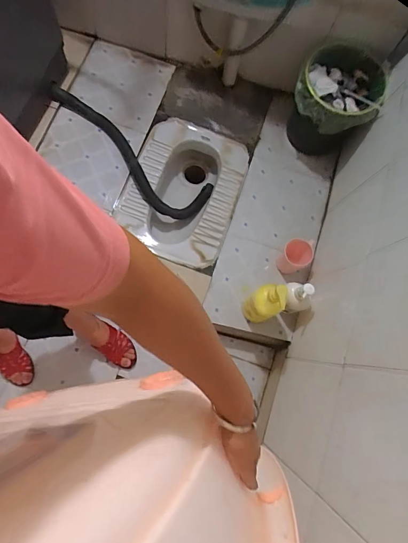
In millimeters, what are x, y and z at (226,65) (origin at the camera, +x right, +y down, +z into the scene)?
(76, -706, 1173)

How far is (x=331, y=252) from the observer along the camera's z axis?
1.00 m

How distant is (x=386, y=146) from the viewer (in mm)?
1010

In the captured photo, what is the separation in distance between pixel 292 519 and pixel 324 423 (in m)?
0.29

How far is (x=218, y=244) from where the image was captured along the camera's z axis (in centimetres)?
108.9

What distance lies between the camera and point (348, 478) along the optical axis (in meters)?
0.60

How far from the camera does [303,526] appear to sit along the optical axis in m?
0.64

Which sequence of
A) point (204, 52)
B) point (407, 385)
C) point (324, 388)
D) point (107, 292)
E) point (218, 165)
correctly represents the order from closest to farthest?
point (107, 292) → point (407, 385) → point (324, 388) → point (204, 52) → point (218, 165)

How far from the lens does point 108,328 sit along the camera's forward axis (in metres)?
1.05

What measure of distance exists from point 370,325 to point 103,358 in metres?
0.76

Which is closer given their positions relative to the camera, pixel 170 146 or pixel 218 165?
pixel 170 146

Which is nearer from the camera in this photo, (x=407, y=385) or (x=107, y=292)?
(x=107, y=292)

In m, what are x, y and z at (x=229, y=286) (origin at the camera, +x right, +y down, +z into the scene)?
(0.078, 0.045, 1.051)

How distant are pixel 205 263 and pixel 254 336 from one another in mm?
277

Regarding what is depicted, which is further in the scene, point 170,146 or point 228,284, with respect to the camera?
point 170,146

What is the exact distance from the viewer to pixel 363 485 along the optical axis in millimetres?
558

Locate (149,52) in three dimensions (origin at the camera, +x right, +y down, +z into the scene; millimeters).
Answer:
(-198, -794, 1236)

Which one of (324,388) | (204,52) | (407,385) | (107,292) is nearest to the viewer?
(107,292)

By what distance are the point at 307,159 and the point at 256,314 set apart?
23.26 inches

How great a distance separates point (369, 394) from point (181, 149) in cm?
93.0

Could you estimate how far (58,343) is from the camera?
108.4 cm

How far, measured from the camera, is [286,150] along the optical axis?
117.7 centimetres

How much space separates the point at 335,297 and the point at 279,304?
0.20 m
